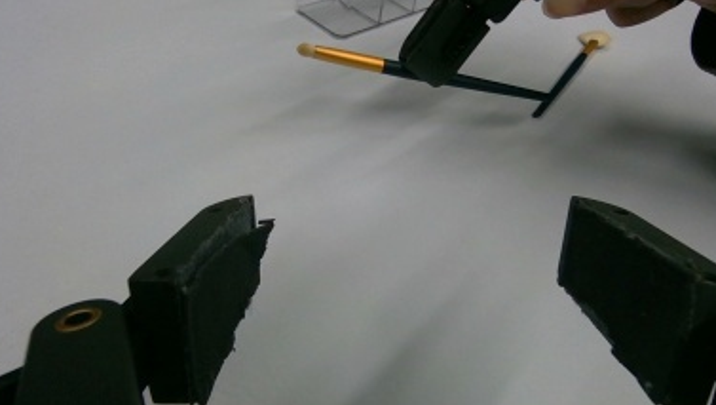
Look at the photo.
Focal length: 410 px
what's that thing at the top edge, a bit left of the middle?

it's a clear plastic tray with dividers, partly cut off by the edge of the photo.

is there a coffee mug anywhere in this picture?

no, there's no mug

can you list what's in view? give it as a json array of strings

["brush with a gold ferrule and a small rounded tip", "brush with a fan-shaped tip", "clear divided tray", "black gripper jaws in the foreground", "black gripper finger at the top", "part of a hand", "white surface"]

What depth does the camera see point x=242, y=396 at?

15.3 cm

